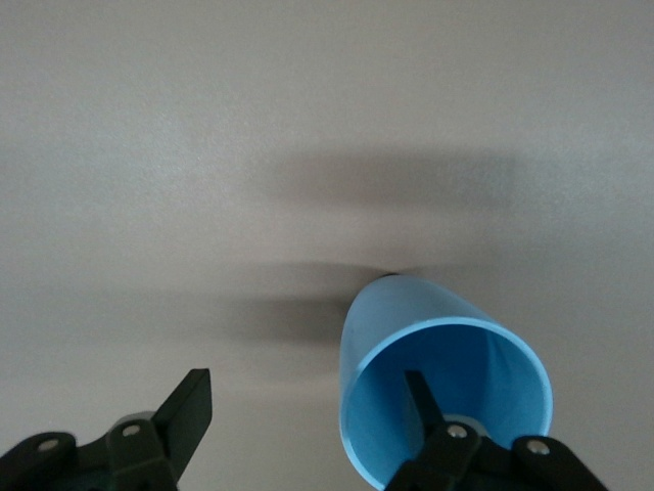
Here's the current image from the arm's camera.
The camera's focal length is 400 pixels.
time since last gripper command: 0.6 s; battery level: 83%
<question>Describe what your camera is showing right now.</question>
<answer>A light blue cup lies on a plain greyish surface with its open end towards the camera, and two black gripper fingers reach in from the bottom edge, one of them in front of the cup's opening.</answer>
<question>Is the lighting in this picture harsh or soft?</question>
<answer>The lighting is soft and rather dim, with blurry-edged shadows on the surface.</answer>
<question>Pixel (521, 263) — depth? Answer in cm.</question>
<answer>~23.7 centimeters</answer>
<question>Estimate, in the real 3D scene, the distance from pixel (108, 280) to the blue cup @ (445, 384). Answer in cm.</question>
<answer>~19.7 centimeters</answer>
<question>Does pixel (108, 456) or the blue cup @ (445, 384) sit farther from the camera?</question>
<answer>the blue cup @ (445, 384)</answer>
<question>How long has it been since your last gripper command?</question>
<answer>0.6 s</answer>
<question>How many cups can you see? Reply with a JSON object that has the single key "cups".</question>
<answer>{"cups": 1}</answer>
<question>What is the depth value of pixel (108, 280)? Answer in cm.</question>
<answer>~22.9 centimeters</answer>
